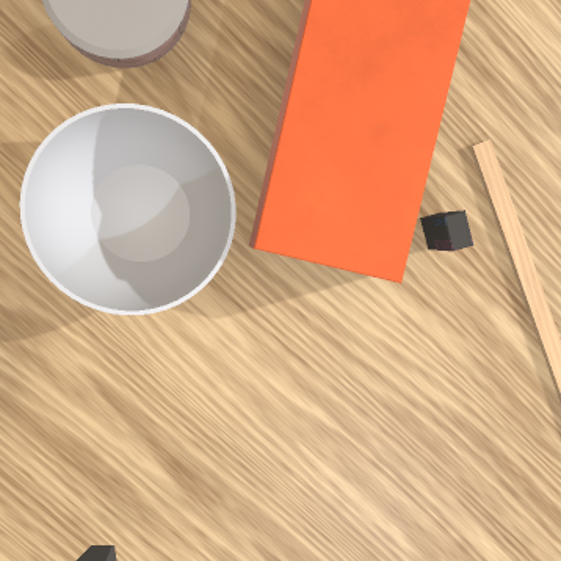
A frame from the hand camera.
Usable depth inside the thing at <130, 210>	5.8 cm
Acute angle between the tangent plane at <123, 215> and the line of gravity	90°
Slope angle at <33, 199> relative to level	80°
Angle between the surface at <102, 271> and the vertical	33°
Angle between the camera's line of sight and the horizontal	84°
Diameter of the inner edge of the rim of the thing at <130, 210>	11.2 cm
